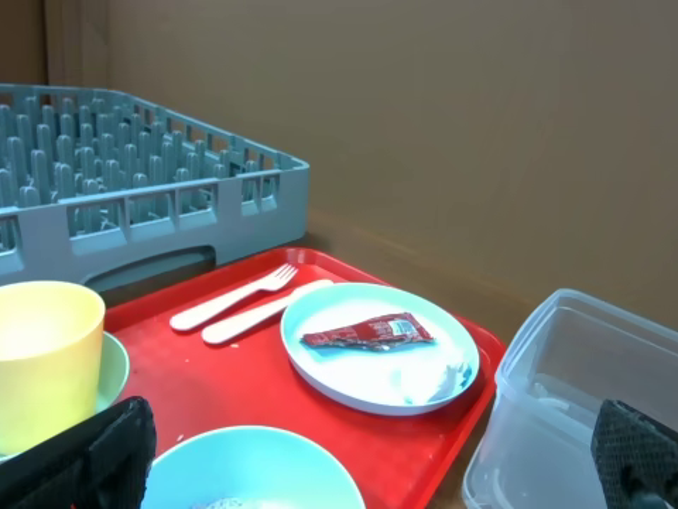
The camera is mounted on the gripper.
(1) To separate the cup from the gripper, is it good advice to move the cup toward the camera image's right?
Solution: No.
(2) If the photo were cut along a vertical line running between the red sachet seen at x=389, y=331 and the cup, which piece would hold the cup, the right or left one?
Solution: Left.
